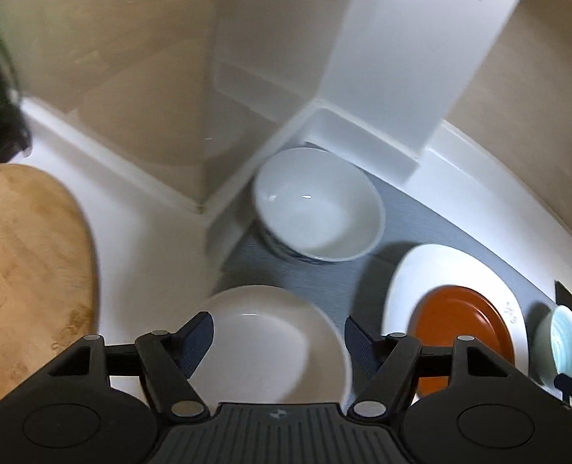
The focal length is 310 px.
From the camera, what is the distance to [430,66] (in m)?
0.272

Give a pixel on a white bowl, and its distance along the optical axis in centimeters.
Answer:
(317, 203), 32.1 centimeters

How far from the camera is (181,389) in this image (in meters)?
0.066

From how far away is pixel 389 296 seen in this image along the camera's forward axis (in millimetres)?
248

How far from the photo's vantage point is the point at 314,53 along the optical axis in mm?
261

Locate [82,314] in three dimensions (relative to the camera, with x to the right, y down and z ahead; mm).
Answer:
(-164, 65, 207)

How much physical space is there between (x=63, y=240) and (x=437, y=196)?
0.459 meters

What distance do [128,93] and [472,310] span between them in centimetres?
38.1

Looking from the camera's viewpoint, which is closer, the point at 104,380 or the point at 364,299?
the point at 104,380

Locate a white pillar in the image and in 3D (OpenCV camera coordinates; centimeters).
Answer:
(398, 65), at (12.3, -18.4, 28.9)

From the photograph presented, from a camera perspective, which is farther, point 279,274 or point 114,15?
point 279,274

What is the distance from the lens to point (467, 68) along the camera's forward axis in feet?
0.828

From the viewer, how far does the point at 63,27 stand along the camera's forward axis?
0.152m

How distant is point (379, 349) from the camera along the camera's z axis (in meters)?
0.097

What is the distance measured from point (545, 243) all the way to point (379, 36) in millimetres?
488

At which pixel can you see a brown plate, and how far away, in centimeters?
[460,325], 28.4 centimeters

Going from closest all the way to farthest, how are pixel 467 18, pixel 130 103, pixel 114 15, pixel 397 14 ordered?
pixel 114 15 < pixel 130 103 < pixel 467 18 < pixel 397 14

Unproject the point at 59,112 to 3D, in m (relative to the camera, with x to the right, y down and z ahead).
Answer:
(-0.238, -0.132, 0.248)

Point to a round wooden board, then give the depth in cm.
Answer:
(13, 279), 19.9 cm

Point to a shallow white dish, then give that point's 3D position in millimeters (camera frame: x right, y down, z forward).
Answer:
[266,341], at (-16, 90, 243)

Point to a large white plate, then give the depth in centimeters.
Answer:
(439, 267), 29.3 centimeters

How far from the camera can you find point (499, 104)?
365 millimetres

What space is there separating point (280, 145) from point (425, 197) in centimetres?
22.0
